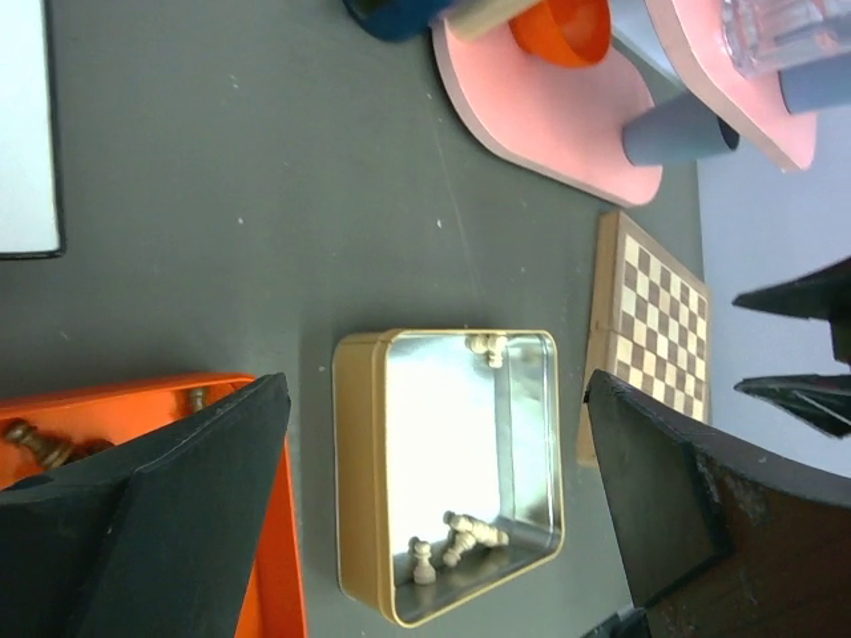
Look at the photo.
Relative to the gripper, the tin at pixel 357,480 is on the left.
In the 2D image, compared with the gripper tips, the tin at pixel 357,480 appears lower.
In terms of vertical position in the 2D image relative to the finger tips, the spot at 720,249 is further up.
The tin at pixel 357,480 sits 12.9 inches from the camera.
